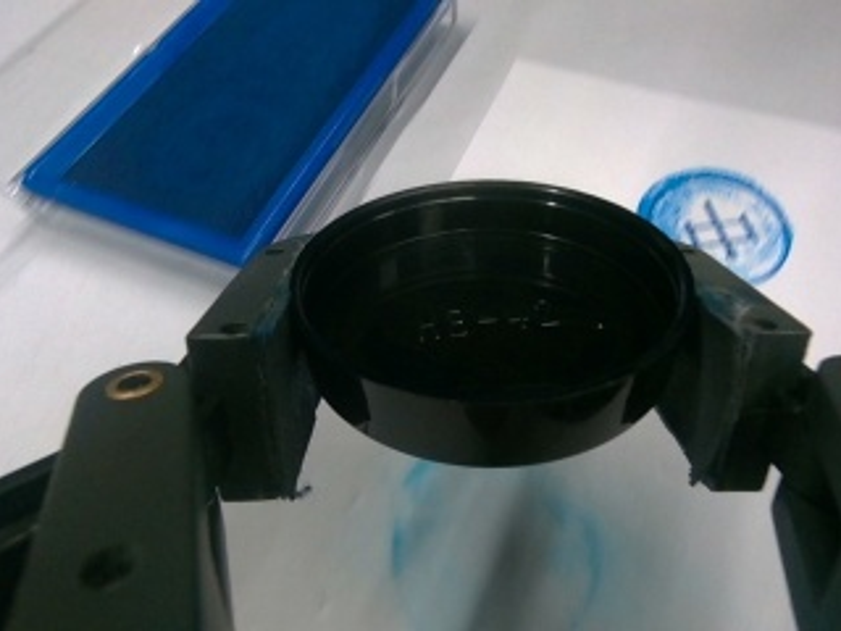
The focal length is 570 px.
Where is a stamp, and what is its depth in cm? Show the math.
Position in the image: (710, 209)
Opposite edges: (663, 182), (790, 252)
Apparent size = √((790 - 663)² + (252 - 182)²) = 145 px
Physical size ≈ 4.0 cm
Depth = focal length · physical size / apparent size = 570 · 4.0 / 145 = 15.7 cm
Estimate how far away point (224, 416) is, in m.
0.072
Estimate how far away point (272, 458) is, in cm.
7.4
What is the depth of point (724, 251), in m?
0.158
